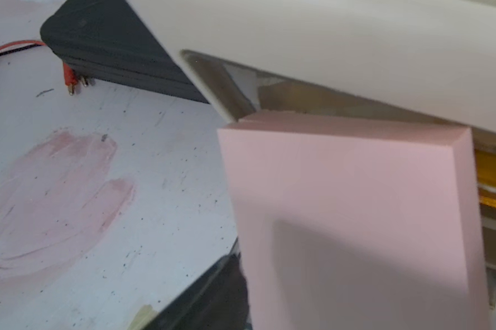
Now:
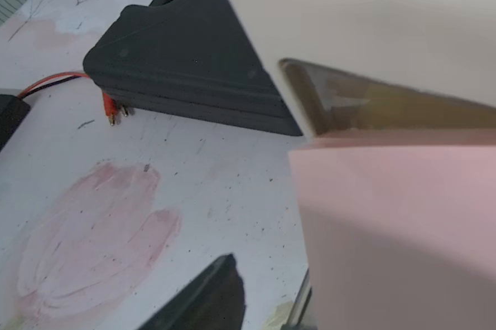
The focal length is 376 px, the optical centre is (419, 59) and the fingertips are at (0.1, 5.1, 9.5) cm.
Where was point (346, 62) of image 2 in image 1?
[242, 55]
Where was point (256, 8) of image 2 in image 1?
[150, 4]
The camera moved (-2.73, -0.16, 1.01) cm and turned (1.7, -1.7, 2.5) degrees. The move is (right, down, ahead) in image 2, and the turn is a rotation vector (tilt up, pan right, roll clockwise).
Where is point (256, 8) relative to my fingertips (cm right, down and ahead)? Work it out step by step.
Match in image 1: (150, 4)
Lens distortion: small
With the camera's turn undone = (150, 4) rotated by (-1.7, 1.7, -2.5) degrees = (166, 28)
Disparity in x = 166 − 256 = -90 px
Pixels from centre = 166 − 419 = -253 px
Depth = (focal length × move right − pixels from centre × move ahead) / disparity = (376 × (-2.73) − (-253) × 1.01) / (-90) = (-1026.48 − (-255.53)) / (-90) = -770.95 / (-90) = 8.6 cm
Right of the camera = (x − centre x) × depth / focal length = (256 − 419) × 8.6 / 376 = -3.7 cm
Down from the camera = (y − centre y) × depth / focal length = (8 − 59) × 8.6 / 376 = -1.2 cm
From the fingertips = (right, down, depth) − fingertips = (-3.7, -1.2, 8.6) − (0.1, 5.1, 9.5) = (-3.8, -6.3, -0.9) cm
Is that point where the fingertips would close? no
